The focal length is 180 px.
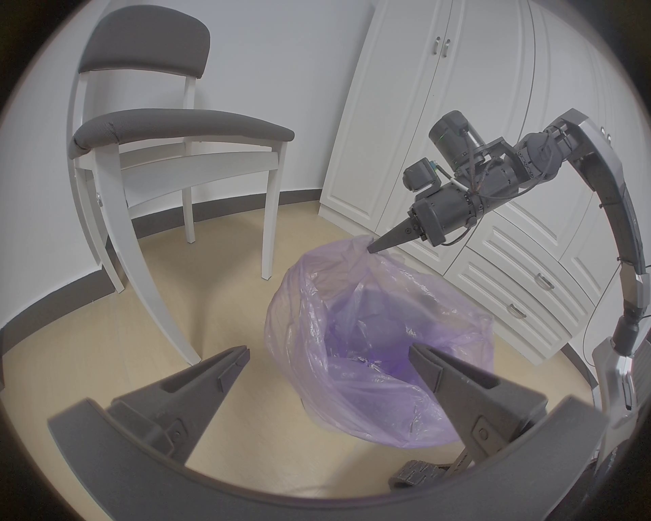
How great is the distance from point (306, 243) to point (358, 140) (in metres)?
0.579

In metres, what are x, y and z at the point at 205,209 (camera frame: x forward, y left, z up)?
(0.720, 0.569, 0.252)

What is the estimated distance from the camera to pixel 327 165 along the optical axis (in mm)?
1199

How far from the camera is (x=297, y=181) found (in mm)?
1085

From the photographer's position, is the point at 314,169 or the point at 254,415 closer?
the point at 254,415

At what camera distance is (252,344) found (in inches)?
15.22

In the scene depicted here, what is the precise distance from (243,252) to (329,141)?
0.969 meters

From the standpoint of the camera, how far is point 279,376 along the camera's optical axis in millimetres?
343

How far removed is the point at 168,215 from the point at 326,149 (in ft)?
3.384

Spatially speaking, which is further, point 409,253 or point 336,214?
point 336,214

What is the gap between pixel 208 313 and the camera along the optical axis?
16.13 inches

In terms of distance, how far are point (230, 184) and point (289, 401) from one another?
2.961 ft

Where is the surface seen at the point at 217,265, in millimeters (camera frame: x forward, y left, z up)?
(555, 372, -11)

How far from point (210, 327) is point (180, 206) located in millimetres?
586

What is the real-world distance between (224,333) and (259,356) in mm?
108

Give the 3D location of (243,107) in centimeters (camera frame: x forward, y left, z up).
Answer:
(57.0, 35.4, 67.8)

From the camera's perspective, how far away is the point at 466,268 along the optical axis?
2.098 feet

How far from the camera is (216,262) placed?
0.564m

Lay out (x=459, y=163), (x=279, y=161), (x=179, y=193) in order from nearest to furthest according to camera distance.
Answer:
1. (x=459, y=163)
2. (x=279, y=161)
3. (x=179, y=193)

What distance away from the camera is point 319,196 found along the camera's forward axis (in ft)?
4.348

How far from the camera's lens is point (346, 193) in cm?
90.9

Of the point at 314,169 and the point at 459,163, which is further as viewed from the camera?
the point at 314,169

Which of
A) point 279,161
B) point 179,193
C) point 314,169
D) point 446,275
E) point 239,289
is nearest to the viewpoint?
point 279,161
